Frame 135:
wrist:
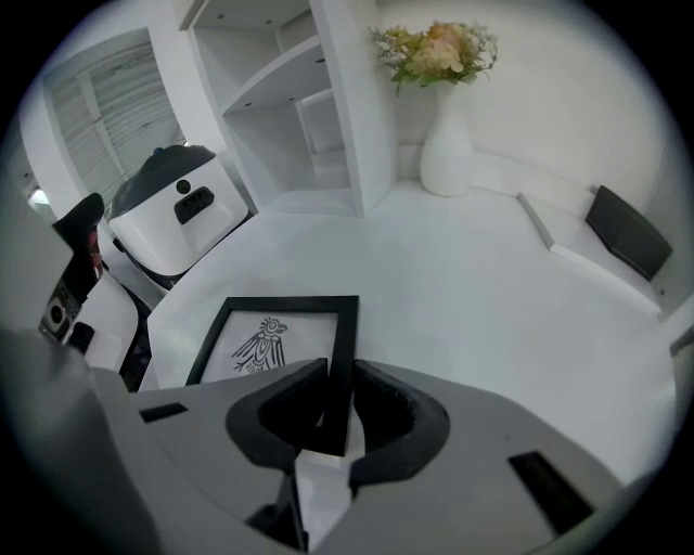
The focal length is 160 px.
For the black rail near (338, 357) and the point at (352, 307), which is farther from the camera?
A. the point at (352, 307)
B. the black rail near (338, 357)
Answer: A.
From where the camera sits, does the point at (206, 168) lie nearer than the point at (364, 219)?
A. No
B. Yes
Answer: A.
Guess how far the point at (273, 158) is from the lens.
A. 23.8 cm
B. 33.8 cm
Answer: B.
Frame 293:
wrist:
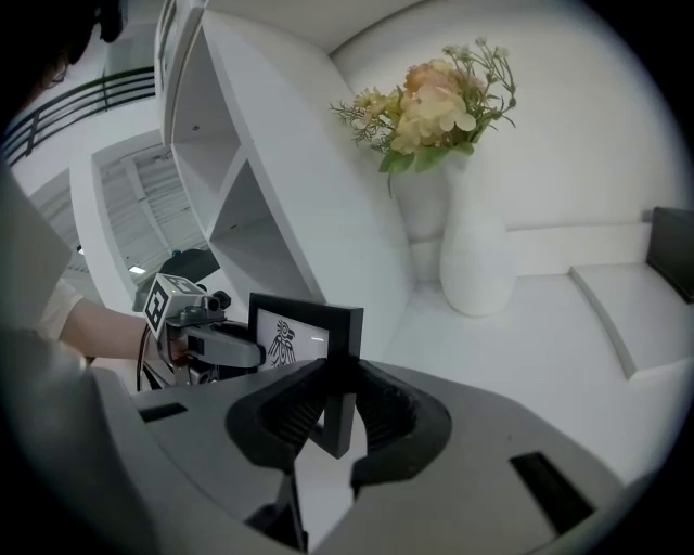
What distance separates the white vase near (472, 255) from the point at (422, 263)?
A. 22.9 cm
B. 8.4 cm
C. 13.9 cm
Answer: C.
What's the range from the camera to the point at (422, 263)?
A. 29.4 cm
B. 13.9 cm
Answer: A.
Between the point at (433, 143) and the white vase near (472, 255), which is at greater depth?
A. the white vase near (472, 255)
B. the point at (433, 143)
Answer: A.
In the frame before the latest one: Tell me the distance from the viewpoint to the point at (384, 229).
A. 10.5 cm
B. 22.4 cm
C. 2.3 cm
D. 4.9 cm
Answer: B.
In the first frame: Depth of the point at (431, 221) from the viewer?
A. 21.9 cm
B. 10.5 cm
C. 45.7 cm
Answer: A.
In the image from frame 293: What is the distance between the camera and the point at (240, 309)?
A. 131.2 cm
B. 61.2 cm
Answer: B.
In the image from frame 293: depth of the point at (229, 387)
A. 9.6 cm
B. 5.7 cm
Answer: B.
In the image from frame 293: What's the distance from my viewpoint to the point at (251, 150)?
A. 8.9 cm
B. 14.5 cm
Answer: A.
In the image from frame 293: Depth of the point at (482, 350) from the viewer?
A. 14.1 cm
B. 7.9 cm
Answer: A.
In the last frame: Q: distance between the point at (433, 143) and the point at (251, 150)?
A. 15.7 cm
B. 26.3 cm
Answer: A.
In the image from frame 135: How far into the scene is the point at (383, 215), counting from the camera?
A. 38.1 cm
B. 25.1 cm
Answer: B.
